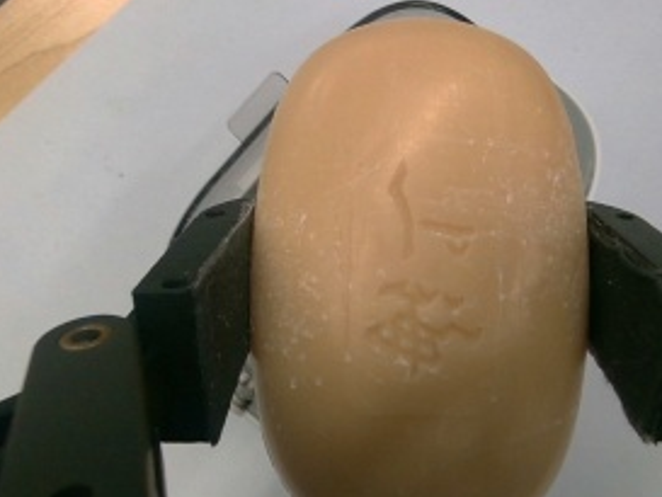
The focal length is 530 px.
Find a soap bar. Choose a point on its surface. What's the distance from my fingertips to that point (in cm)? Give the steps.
Where the fingertips would meet: at (404, 227), depth ~ 10.8 cm
Soap bar: at (420, 238), depth ~ 7.9 cm
Ahead = object depth - fingertip depth = 7.9 - 10.8 = -2.9 cm
Right of the fingertips ~ 0.1 cm
Down from the fingertips ~ 0.3 cm
Distance = sqrt(ahead**2 + right**2 + down**2) = sqrt((-2.9)**2 + 0.1**2 + 0.3**2) = 2.9 cm
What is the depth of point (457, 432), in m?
0.080
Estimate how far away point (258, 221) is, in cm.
9.2
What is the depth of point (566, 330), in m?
0.087
